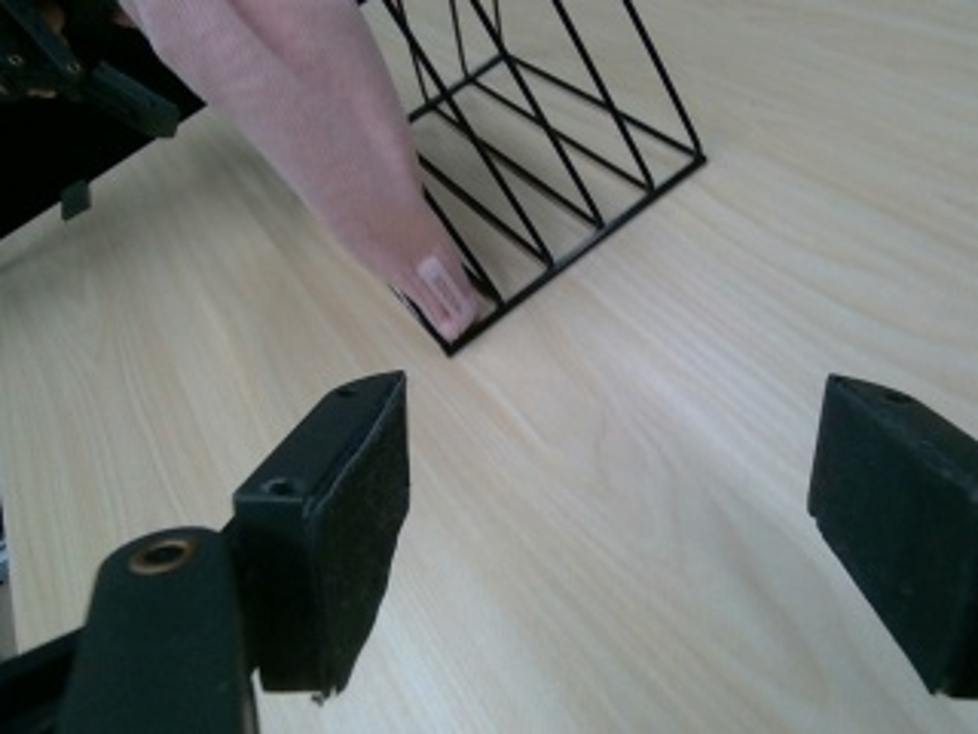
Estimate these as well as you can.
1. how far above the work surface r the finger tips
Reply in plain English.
The tool tip's height over the work surface is 13.2 cm.
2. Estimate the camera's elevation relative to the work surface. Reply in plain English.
The lens's height over the work surface is 22.7 cm.
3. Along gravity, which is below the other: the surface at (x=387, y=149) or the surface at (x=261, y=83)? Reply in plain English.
The one that's lower is the surface at (x=387, y=149).
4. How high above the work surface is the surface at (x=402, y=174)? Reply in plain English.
Measured up from the work surface, the surface at (x=402, y=174) is at 8.4 cm.
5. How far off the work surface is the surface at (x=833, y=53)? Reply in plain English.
The surface at (x=833, y=53) is 0.0 cm above the work surface.
